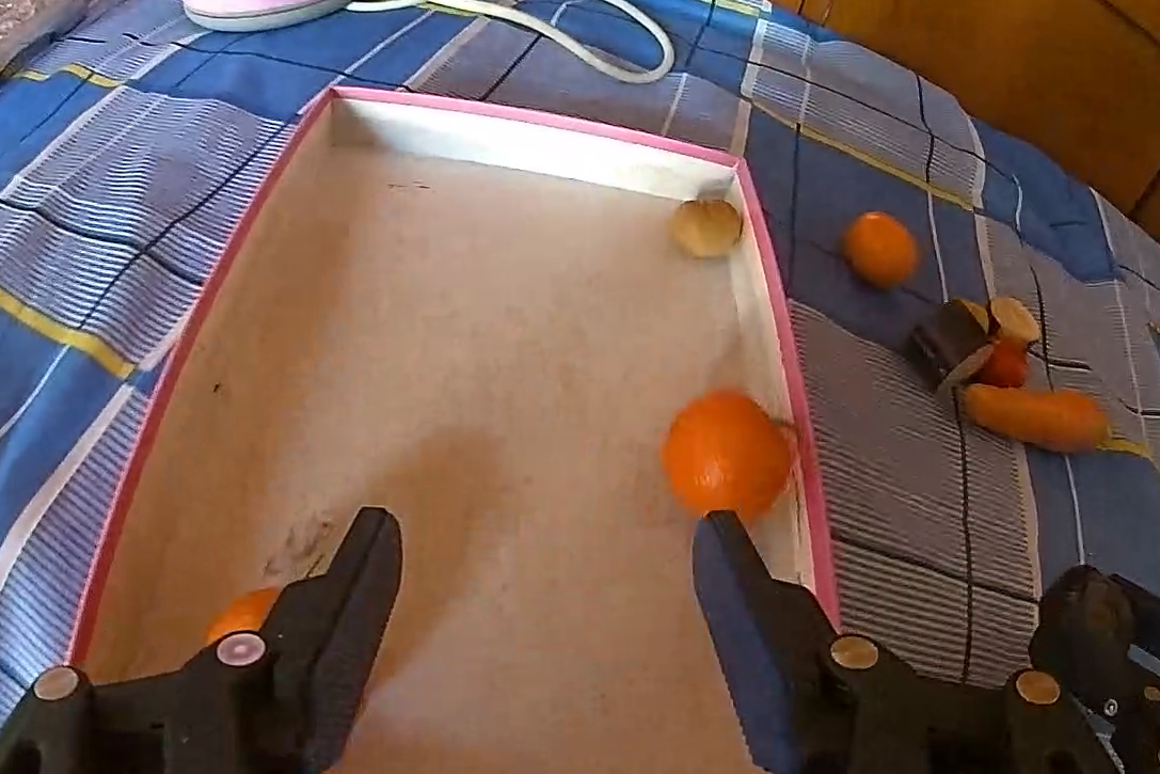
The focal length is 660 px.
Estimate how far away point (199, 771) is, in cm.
5.1
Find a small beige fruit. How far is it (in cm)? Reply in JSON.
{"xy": [706, 228], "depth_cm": 25.6}
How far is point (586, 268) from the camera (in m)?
0.254
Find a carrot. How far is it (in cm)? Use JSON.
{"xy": [1062, 422], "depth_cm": 23.3}
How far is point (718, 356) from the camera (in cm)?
23.7
